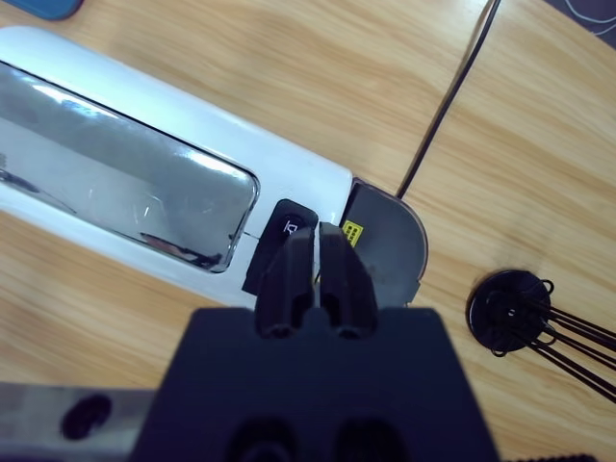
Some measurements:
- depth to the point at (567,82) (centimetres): 34
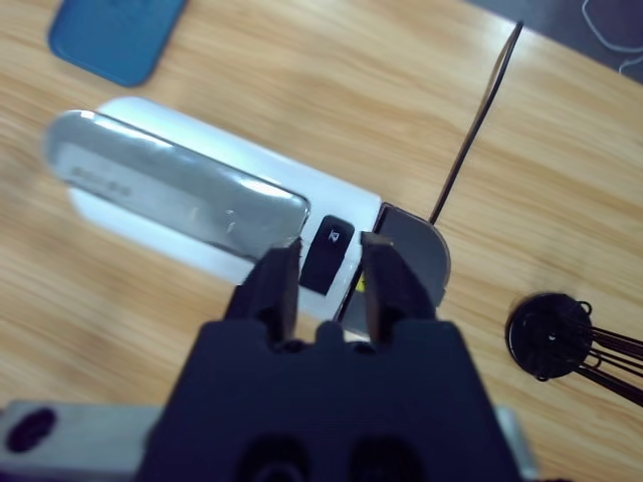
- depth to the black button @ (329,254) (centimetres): 18
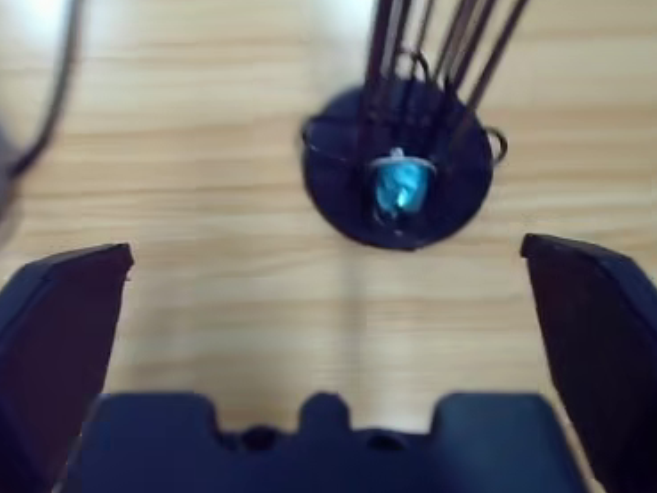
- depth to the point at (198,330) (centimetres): 28
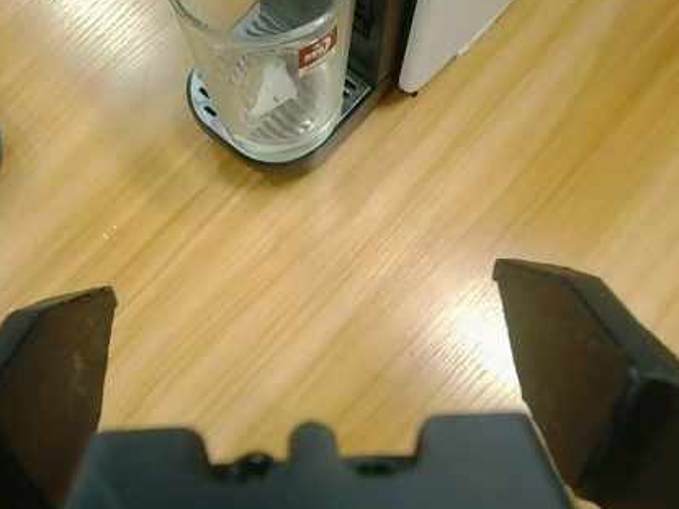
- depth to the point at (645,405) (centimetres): 7
